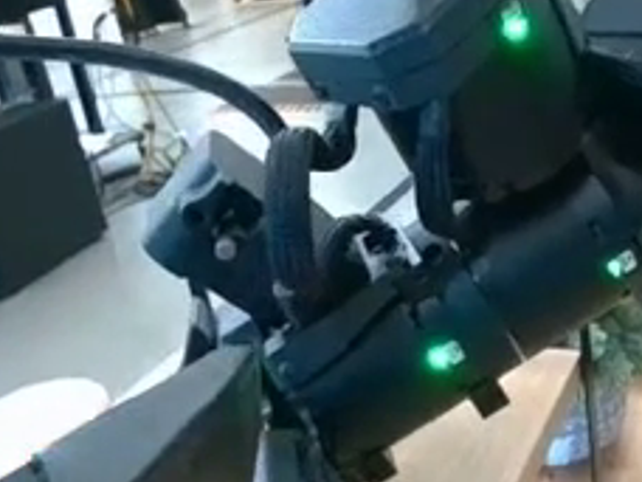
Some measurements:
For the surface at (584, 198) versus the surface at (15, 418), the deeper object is the surface at (15, 418).
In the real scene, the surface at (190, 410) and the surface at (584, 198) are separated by 181 millimetres, point to point.
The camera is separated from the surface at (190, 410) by 87 millimetres.
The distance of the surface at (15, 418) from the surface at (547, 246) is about 173 millimetres.
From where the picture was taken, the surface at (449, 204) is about 246 millimetres away.
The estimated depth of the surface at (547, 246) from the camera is 244 millimetres.
